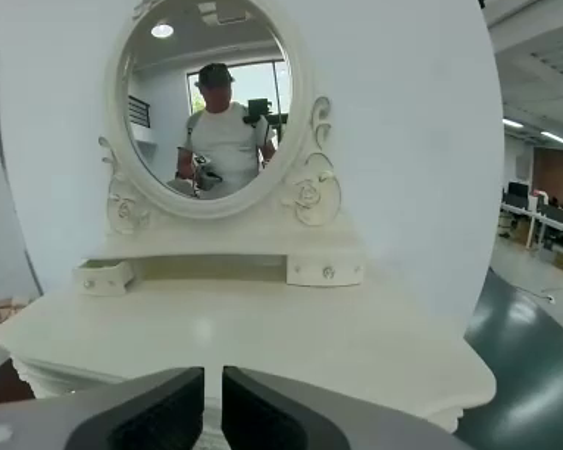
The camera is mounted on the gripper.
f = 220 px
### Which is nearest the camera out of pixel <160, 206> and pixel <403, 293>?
Pixel <403, 293>

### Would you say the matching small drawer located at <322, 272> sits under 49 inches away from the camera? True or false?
True

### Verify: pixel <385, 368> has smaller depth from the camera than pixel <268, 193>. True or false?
True

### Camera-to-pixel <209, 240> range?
~22.0 inches

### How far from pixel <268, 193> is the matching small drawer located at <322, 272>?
~9.3 inches

